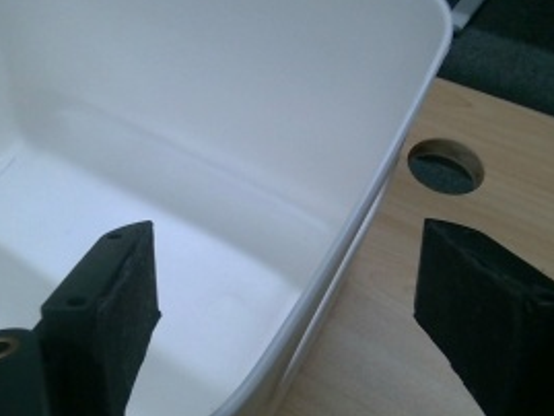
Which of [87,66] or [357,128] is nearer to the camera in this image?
[357,128]

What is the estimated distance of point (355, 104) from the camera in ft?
0.695

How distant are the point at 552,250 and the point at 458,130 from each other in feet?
0.329

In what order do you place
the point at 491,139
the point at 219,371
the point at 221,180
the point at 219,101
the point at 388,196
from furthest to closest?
the point at 491,139 > the point at 388,196 > the point at 221,180 > the point at 219,101 > the point at 219,371

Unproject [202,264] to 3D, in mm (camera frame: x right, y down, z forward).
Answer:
(-41, 31, 245)

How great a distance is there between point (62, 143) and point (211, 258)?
0.123 m

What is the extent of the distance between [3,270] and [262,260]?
0.464ft

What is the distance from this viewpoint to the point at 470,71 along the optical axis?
1.328 m

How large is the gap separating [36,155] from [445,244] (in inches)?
10.37

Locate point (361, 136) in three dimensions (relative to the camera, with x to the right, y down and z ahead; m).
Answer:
(0.040, -0.034, 0.219)

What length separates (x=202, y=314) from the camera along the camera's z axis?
23.0cm

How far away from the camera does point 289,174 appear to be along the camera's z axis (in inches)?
9.94

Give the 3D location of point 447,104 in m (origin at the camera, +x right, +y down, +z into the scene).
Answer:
(0.124, -0.076, 0.336)

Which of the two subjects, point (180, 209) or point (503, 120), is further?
point (503, 120)

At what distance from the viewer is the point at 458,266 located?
85 millimetres

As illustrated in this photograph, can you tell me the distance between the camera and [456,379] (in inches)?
8.77

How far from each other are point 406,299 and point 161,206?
0.485ft

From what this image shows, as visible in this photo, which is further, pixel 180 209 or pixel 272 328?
pixel 180 209

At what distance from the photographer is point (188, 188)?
26.3 cm

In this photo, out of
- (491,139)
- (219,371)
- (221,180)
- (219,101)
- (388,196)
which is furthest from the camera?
(491,139)

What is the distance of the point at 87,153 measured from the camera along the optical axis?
10.70 inches

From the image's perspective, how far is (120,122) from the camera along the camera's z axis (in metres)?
0.270

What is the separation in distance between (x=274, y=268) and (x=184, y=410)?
0.278 feet
